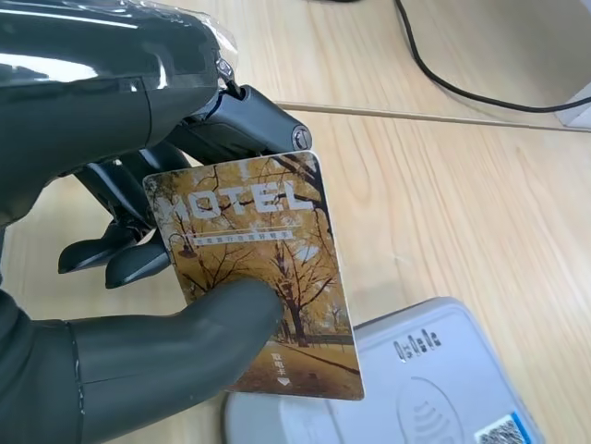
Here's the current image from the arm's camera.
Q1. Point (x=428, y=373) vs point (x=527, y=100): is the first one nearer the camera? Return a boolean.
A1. True

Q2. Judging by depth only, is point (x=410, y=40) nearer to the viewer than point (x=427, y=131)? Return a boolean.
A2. False

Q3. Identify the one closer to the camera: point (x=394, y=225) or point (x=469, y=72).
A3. point (x=394, y=225)

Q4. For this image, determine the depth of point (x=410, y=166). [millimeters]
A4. 267

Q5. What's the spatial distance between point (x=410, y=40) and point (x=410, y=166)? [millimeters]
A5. 142

